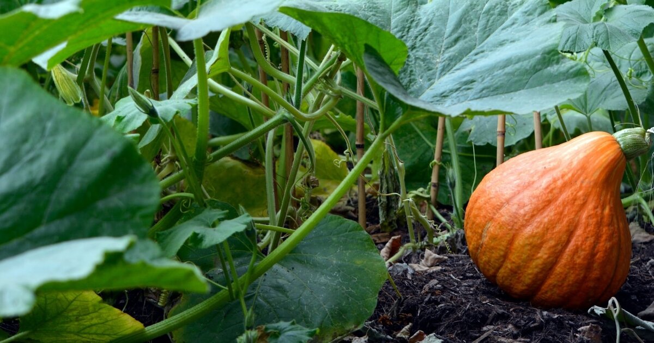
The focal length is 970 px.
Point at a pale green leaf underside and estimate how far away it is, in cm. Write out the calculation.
Pixel: (137, 117)
Edges: (101, 120), (196, 102)
Apparent span = sqrt((196 - 101)^2 + (120 - 102)^2) = 97 px
Actual span ≈ 10.1 cm
Distance from the camera = focal length * actual span / apparent span = 970 * 10.1 / 97 = 101.0 cm
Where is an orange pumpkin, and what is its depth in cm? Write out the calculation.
Pixel: (556, 221)
Edges: (502, 288), (637, 128)
Apparent span = sqrt((637 - 502)^2 + (288 - 128)^2) = 209 px
Actual span ≈ 26.0 cm
Distance from the camera = focal length * actual span / apparent span = 970 * 26.0 / 209 = 120.7 cm
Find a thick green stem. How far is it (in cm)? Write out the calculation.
Pixel: (200, 110)
Edges: (200, 38), (200, 182)
Apparent span = 182 - 38 = 144 px
Actual span ≈ 14.6 cm
Distance from the camera = focal length * actual span / apparent span = 970 * 14.6 / 144 = 98.3 cm
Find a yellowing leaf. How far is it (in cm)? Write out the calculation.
Pixel: (237, 185)
Edges: (206, 167), (265, 200)
Apparent span = sqrt((265 - 206)^2 + (200 - 167)^2) = 68 px
Actual span ≈ 10.7 cm
Distance from the camera = focal length * actual span / apparent span = 970 * 10.7 / 68 = 152.6 cm
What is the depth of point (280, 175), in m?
1.405
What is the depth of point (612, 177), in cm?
119.9
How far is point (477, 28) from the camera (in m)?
1.107
